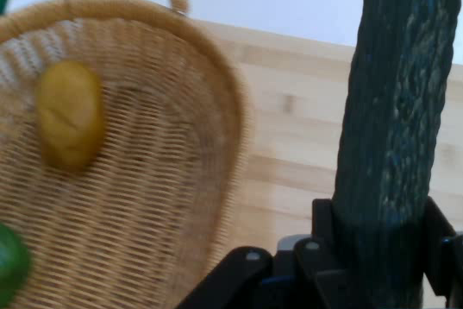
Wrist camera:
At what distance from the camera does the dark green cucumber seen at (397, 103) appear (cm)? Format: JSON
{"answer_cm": 15.2}
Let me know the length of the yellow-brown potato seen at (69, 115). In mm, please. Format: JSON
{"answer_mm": 90}
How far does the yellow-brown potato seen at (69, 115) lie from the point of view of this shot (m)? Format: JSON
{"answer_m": 0.408}
